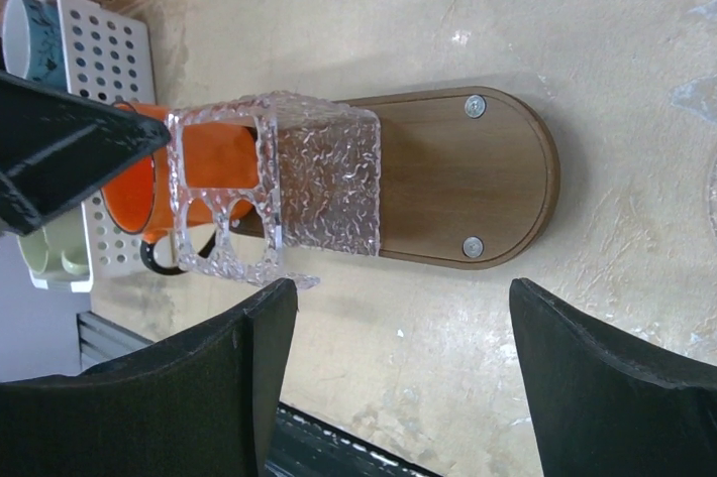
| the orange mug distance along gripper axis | 165 millimeters |
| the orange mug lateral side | left |
